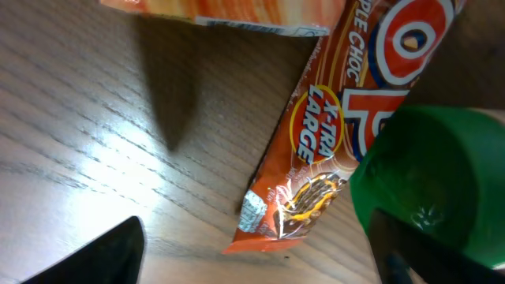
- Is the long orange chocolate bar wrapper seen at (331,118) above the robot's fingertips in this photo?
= yes
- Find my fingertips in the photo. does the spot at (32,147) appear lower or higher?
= higher
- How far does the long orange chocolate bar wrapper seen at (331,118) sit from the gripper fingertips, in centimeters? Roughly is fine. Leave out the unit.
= 6
